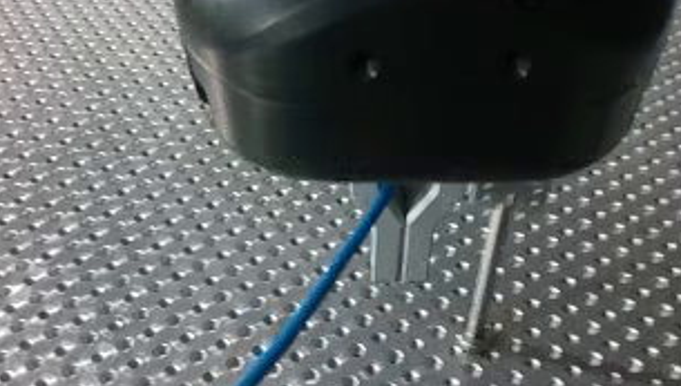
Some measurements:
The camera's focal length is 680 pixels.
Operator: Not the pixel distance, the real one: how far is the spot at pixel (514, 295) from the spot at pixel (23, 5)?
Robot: Best guess: 50.5 centimeters.
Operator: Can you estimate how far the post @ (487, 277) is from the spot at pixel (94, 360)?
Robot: That's roughly 20.5 centimeters.
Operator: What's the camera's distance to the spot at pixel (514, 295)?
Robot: Close to 37.8 centimeters.
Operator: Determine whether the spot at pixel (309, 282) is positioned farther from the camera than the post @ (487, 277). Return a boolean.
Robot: true
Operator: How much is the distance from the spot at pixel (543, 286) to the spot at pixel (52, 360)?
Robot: Roughly 26.8 centimeters.
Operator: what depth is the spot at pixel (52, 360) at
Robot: About 34.8 centimeters from the camera.
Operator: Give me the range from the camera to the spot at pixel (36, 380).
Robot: It's about 33.9 centimeters away.
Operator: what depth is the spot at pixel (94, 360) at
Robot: Close to 35.1 centimeters.
